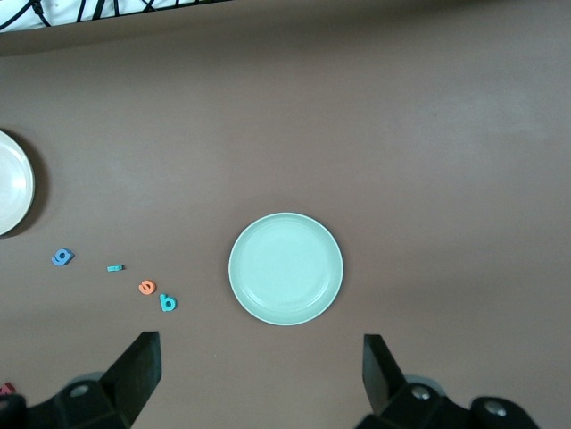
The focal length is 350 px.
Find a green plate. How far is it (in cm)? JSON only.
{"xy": [286, 261], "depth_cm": 62.2}
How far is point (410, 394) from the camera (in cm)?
10.3
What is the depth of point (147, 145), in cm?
61.3
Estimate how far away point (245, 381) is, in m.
0.639
